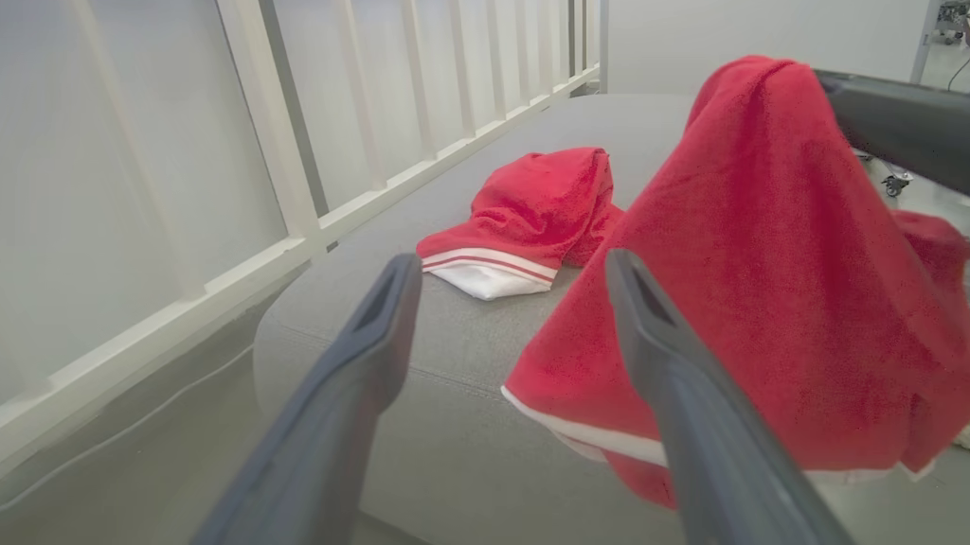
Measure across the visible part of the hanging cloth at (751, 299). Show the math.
True size ≈ 14.1 cm
Endpoints: (622, 212), (955, 437)
Apparent size = √((955 - 622)² + (437 - 212)²) = 402 px
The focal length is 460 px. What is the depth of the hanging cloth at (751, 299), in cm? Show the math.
Depth = focal length × true size / apparent size = 460 × 14.1 / 402 = 16.1 cm
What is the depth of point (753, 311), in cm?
16.1
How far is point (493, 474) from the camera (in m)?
0.381
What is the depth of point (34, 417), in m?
0.483
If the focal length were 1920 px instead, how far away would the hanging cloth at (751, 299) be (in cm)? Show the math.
Depth = focal length × true size / apparent size = 1920 × 14.1 / 402 = 67.3 cm
